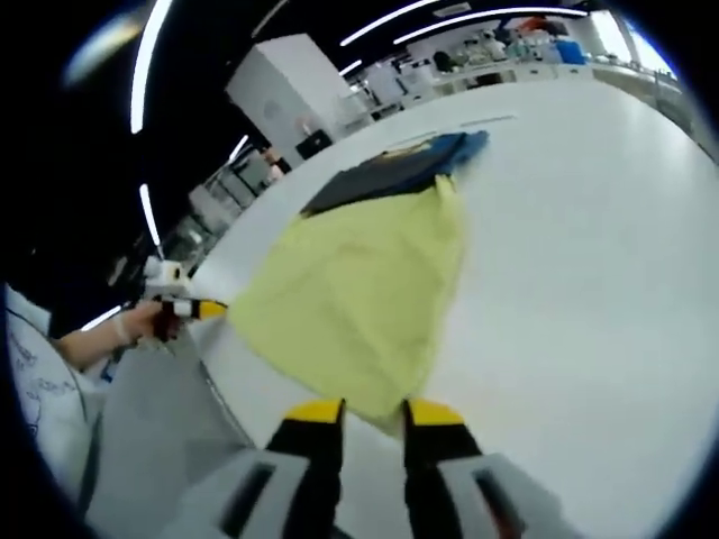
How far off is the surface at column 388, row 323 from the surface at column 266, row 402? Answer in inches.
Answer:
5.2 in
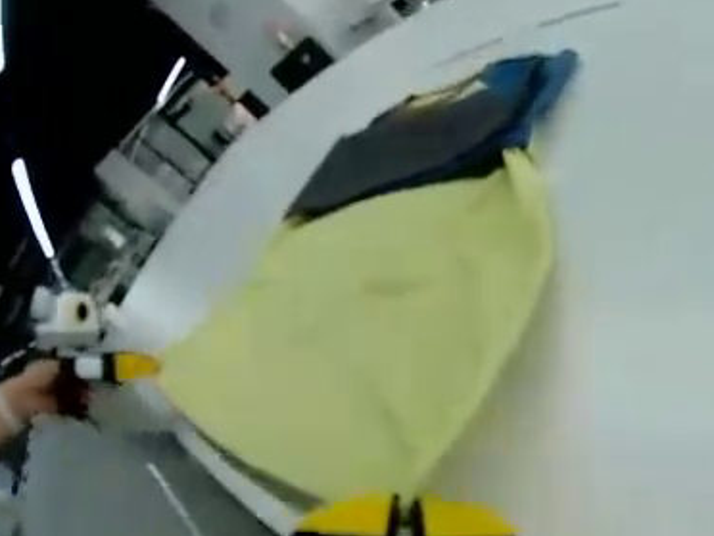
How far off is the surface at column 142, row 325 from the surface at column 475, row 371? Answer in inches.
Answer:
36.0 in
